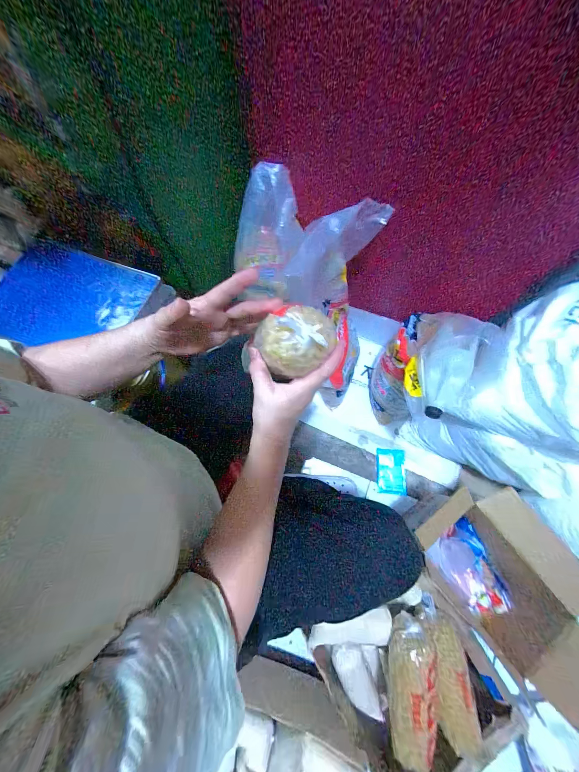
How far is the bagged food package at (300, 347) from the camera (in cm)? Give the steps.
Edge pixels: (263, 360), (330, 319)
Real size ≈ 8.4 cm
Apparent size = √((330 − 263)² + (360 − 319)²) = 79 px
Focal length ≈ 260 px
Distance from the camera = focal length × real size ÷ apparent size = 260 × 8.4 ÷ 79 = 27.6 cm
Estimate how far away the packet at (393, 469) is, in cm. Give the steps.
Edge pixels: (391, 448), (392, 494)
Real size ≈ 13.7 cm
Apparent size = √((392 − 391)² + (494 − 448)²) = 46 px
Distance from the camera = focal length × real size ÷ apparent size = 260 × 13.7 ÷ 46 = 77.4 cm
